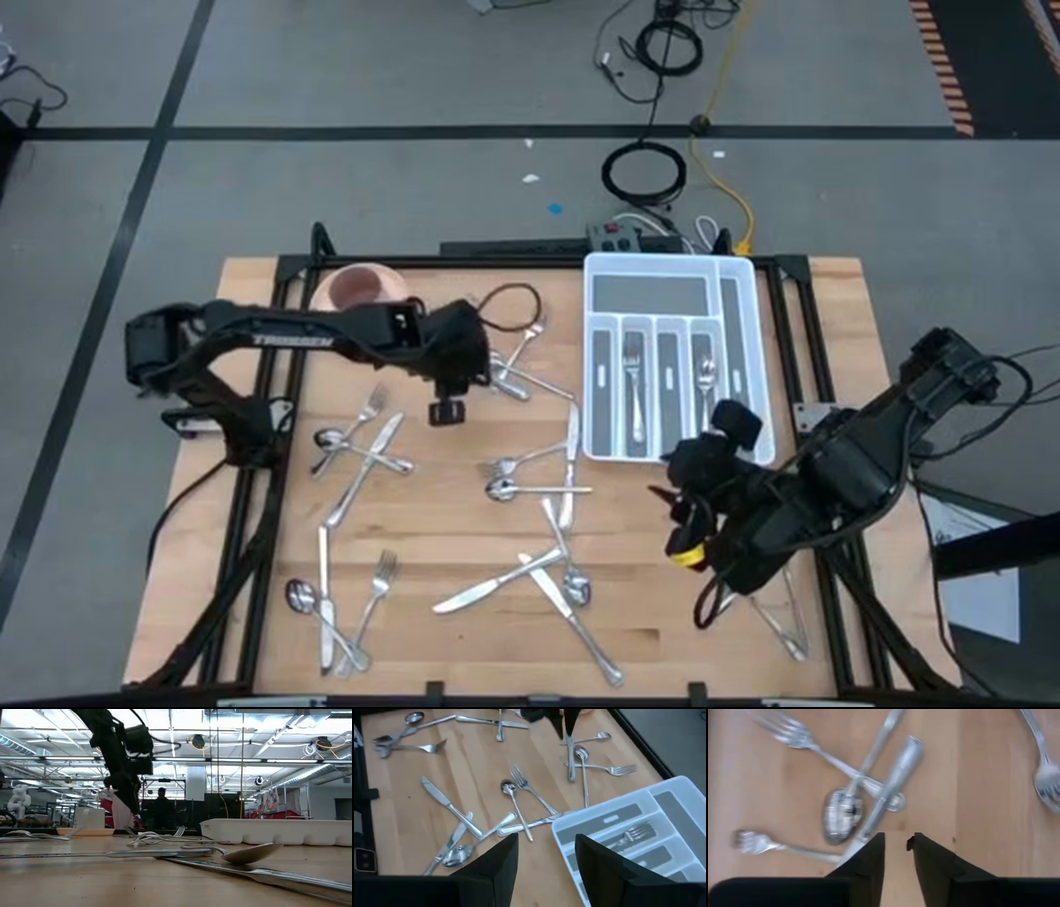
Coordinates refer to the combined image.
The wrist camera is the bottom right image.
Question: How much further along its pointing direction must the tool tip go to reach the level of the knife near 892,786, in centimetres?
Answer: 7.9 centimetres

